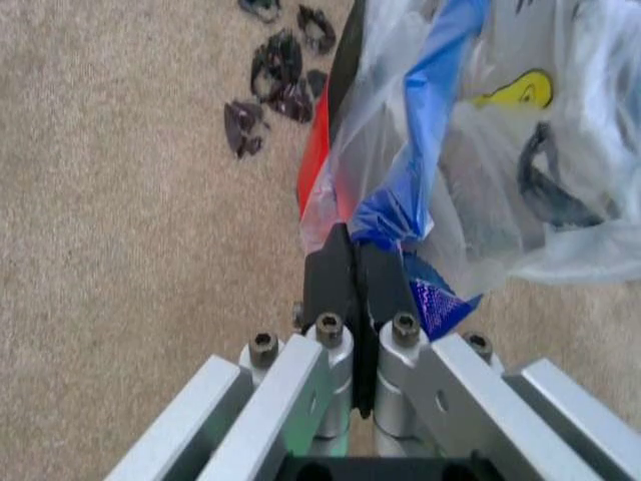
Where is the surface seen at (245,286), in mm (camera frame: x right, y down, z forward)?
(-89, 41, 398)

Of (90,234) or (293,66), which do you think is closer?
(90,234)

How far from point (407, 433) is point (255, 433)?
53mm

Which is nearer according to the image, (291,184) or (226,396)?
(226,396)

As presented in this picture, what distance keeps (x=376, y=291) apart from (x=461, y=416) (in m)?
0.039

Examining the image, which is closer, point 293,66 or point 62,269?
point 62,269

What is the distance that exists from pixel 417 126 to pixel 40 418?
0.393 m

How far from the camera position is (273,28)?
48.0 cm

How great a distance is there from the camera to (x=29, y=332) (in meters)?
0.322

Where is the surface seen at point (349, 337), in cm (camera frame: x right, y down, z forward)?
(0.8, 2.0, 8.9)

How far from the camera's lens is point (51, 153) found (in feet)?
1.172

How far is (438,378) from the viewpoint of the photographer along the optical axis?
7.4cm

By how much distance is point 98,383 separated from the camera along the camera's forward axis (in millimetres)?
332

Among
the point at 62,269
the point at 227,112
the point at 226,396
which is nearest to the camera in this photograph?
the point at 226,396

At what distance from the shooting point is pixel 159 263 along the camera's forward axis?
0.373 metres

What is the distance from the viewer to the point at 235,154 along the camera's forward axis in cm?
42.7

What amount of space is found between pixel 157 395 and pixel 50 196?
19.8cm

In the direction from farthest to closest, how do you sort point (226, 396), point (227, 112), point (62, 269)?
point (227, 112) → point (62, 269) → point (226, 396)

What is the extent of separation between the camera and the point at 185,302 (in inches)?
14.70

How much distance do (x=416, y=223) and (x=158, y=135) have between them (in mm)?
375

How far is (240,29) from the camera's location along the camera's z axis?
0.464 m

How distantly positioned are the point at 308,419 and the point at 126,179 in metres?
0.385

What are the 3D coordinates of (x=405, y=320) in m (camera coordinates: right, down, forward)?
(0.024, 0.016, 0.090)
